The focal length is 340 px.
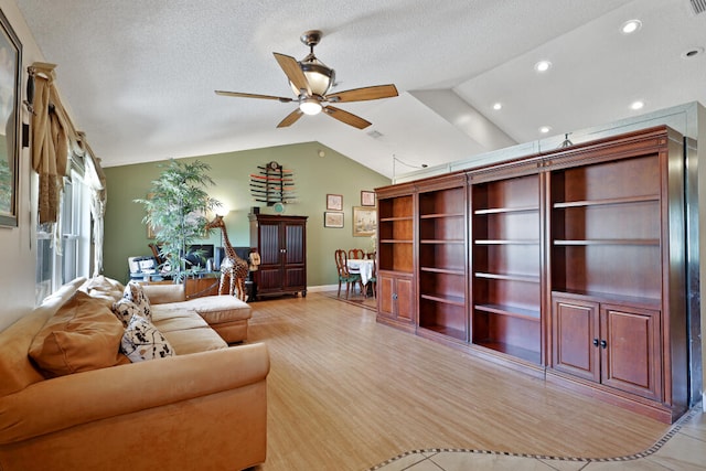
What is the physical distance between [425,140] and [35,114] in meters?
5.37

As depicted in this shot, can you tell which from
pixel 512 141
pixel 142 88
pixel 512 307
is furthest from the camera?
pixel 512 141

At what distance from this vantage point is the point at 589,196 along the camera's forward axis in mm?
2996

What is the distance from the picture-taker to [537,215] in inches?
135

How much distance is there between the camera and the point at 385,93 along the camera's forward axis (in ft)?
9.85

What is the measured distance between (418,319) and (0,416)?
151 inches

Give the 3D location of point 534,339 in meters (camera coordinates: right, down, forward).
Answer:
(1.85, 1.05, 3.46)

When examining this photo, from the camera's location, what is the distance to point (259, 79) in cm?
342

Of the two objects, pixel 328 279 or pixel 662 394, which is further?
pixel 328 279

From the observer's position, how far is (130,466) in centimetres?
152

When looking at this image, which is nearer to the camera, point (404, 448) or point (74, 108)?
point (404, 448)

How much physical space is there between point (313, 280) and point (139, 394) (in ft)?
22.2

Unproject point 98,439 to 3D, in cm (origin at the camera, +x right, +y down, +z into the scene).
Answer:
(-109, 88, 146)

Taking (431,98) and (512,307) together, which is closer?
(512,307)

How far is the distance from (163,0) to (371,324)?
4242 mm

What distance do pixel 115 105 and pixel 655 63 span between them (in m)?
5.97

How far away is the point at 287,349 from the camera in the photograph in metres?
3.88

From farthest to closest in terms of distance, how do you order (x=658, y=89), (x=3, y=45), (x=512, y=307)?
1. (x=658, y=89)
2. (x=512, y=307)
3. (x=3, y=45)

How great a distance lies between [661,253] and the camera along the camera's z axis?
2387 mm

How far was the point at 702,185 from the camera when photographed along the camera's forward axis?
2.56m

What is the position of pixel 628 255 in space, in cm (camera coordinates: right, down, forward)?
(224, 16, 277)

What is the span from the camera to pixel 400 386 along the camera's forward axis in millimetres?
2891

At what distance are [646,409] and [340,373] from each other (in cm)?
232
